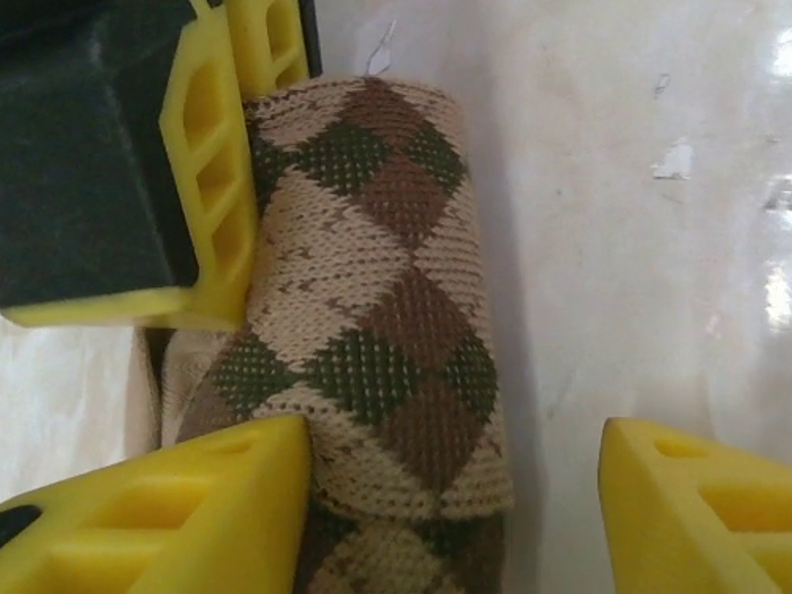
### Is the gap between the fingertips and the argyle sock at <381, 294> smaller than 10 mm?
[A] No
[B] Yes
A

